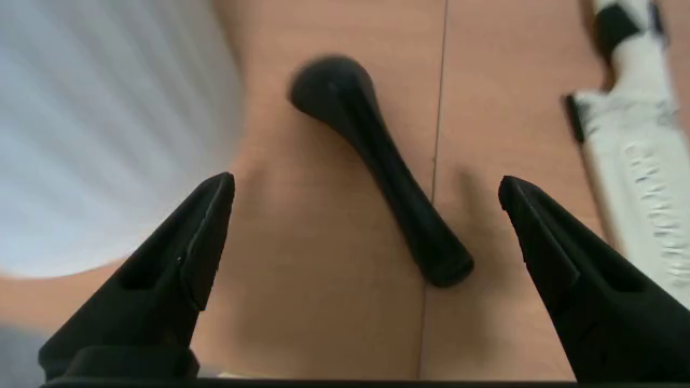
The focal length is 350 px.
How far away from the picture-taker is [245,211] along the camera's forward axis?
0.621ft

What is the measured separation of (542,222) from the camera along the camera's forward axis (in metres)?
0.097

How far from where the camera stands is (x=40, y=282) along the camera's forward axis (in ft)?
0.562

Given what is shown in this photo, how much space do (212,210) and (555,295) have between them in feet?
0.312

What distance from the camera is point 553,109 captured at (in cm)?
20.6

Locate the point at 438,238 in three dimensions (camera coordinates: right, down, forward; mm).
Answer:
(42, 20, 156)

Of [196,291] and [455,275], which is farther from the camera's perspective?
[455,275]

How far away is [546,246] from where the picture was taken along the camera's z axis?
9.4 cm

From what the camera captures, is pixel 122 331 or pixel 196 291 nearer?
pixel 122 331

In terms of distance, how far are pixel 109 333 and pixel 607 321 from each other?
0.323 ft

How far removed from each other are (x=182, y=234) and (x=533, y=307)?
0.150 meters

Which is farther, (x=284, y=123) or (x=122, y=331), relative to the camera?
(x=284, y=123)

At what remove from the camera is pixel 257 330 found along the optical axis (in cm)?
16.0

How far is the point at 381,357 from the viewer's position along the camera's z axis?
154mm

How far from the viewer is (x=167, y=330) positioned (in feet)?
0.246

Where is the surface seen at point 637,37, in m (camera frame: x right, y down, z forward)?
(0.167, -0.089, 0.199)

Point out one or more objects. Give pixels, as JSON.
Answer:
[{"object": "white knife", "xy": [636, 129]}, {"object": "black spoon", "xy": [390, 183]}]

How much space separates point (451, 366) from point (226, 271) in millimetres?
112
